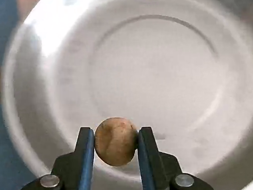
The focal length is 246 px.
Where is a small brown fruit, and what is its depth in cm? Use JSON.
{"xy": [116, 146], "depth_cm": 11.6}
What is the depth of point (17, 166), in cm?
17.3
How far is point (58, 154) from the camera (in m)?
0.162
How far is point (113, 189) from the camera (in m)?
0.149
